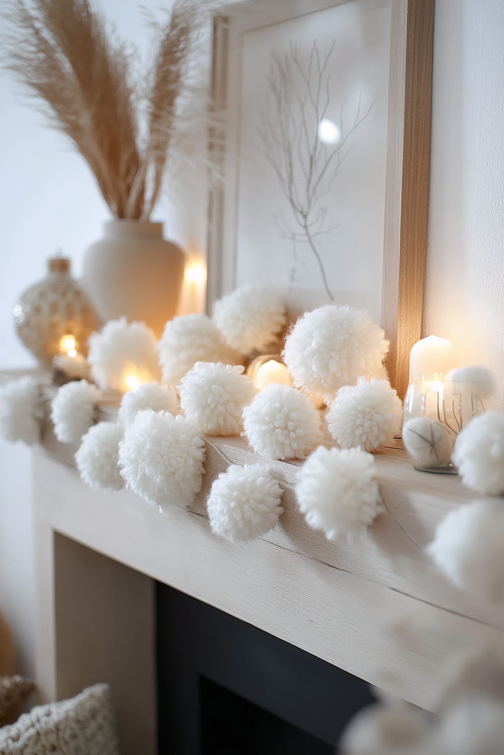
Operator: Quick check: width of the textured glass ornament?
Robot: 0.5 feet.
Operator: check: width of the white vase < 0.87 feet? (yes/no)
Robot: Yes.
